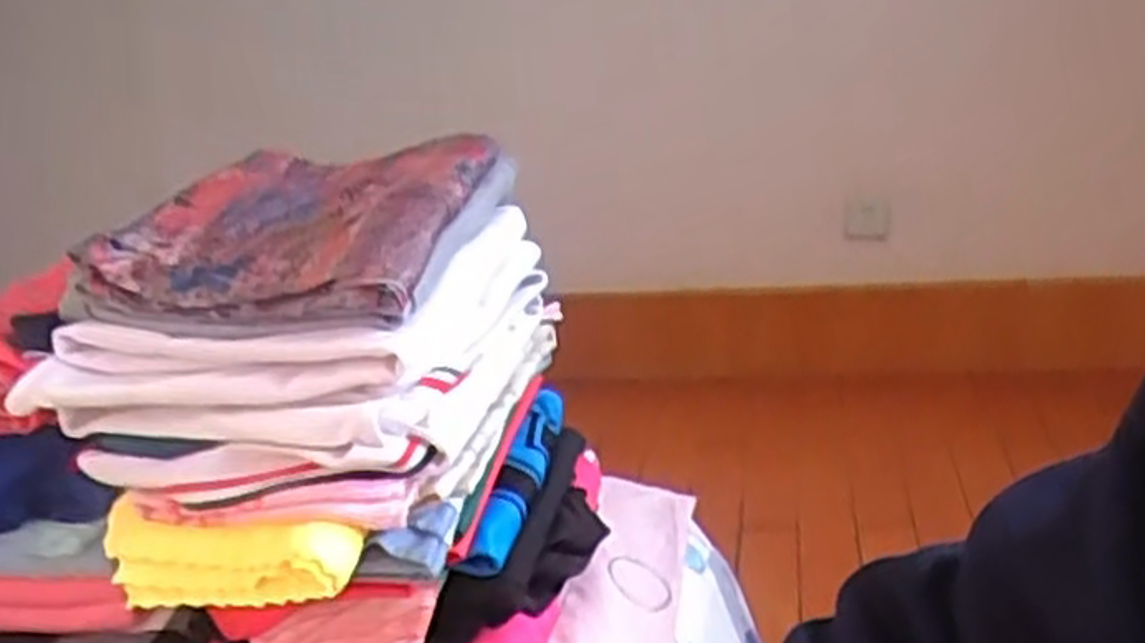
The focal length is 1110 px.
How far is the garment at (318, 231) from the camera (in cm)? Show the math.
Edge pixels: (70, 251), (491, 213)
Physical size ≈ 26.6 cm
Size in pixels = √((491 - 70)² + (251 - 213)²) = 423 px
Distance = focal length × physical size / size in pixels = 1110 × 26.6 / 423 = 69.8 cm
